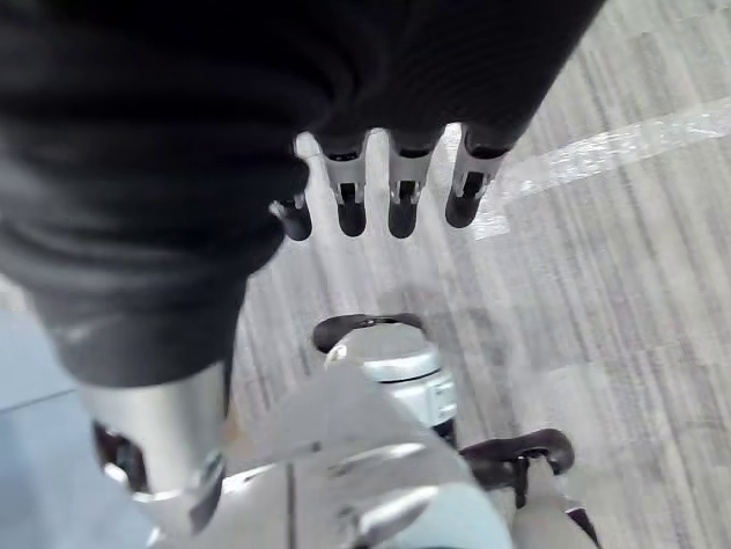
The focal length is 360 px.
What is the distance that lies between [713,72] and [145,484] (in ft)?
2.703

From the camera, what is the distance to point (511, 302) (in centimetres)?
60.3

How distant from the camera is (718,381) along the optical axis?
55.2 cm

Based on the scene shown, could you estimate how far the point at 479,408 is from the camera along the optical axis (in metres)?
0.603

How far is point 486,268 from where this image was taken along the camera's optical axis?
0.611 metres

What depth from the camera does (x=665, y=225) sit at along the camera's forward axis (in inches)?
22.57

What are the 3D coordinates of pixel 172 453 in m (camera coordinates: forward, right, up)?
(0.066, -0.037, -0.034)

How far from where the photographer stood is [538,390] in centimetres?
59.1

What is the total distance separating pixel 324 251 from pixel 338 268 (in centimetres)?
3.9

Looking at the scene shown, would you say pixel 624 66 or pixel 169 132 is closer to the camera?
pixel 169 132

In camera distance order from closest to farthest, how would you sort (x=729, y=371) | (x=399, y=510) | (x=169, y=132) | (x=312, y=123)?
1. (x=169, y=132)
2. (x=312, y=123)
3. (x=399, y=510)
4. (x=729, y=371)

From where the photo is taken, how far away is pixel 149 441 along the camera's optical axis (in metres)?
0.063

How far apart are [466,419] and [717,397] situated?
0.359m

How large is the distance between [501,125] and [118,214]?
101 millimetres

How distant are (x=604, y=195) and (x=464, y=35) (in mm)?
628

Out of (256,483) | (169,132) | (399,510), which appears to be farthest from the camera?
(256,483)

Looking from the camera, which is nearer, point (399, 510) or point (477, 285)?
point (399, 510)

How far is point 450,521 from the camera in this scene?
0.130m

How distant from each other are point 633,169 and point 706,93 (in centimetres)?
14.9

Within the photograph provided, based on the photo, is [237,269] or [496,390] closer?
[237,269]

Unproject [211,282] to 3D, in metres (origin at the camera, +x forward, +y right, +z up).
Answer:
(0.058, -0.025, -0.001)

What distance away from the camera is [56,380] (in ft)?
1.141

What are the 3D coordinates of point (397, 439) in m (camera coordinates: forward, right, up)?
(0.172, 0.015, -0.078)
